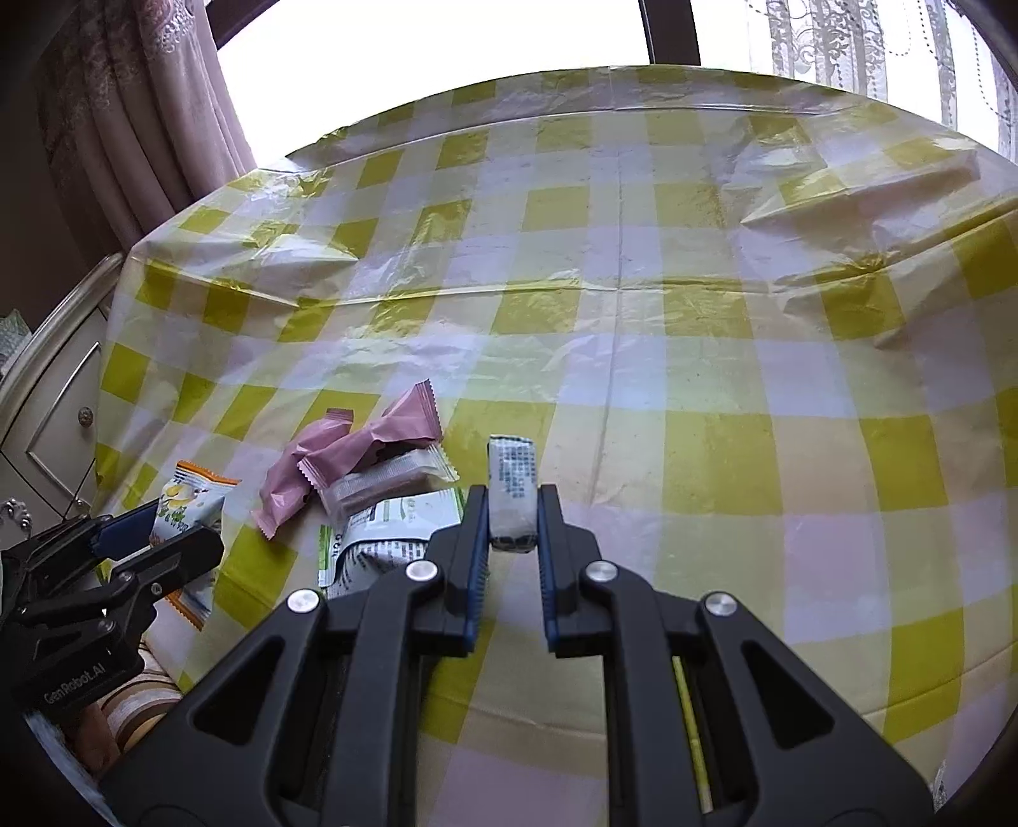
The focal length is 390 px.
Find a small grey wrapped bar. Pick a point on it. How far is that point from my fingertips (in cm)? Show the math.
Where the fingertips would meet: pixel (518, 505), depth ≈ 12.9 cm
Small grey wrapped bar: pixel (513, 490), depth ≈ 10.9 cm
Ahead = object depth - fingertip depth = 10.9 - 12.9 = -2.0 cm
Right of the fingertips ≈ -0.2 cm
Down from the fingertips ≈ -1.0 cm
Straight-line distance = √(ahead² + right² + down²) = √((-2.0)² + (-0.2)² + (-1.0)²) = 2.2 cm
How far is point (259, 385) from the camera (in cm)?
28.2
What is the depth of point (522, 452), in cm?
11.7
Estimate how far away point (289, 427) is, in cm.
23.5
